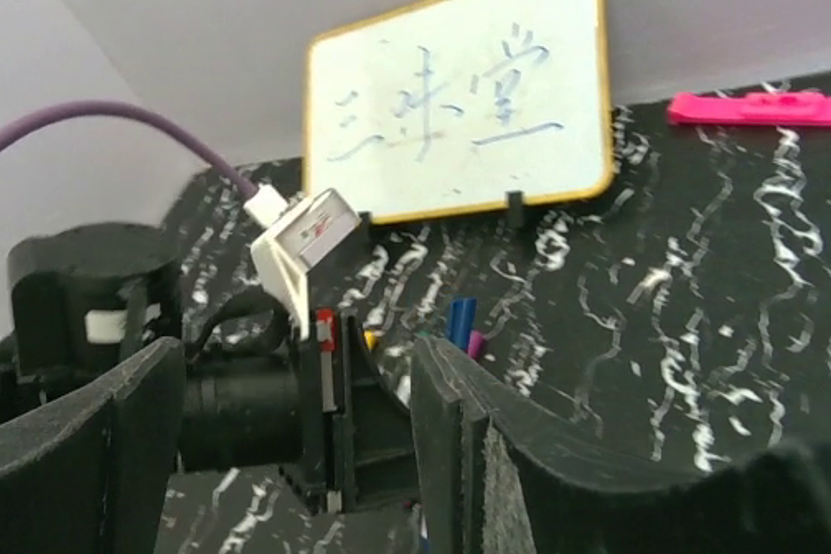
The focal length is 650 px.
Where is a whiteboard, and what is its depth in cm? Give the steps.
Location: (460, 98)
Endpoints: (307, 108), (607, 72)
Span in pixels = sqrt((607 - 307)^2 + (108 - 72)^2) = 302 px
Real span: about 29.4 cm
Distance from the camera = focal length * real span / span in pixels = 650 * 29.4 / 302 = 63.3 cm
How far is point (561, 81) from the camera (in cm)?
53.6
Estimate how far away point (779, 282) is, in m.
0.414
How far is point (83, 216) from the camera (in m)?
0.845
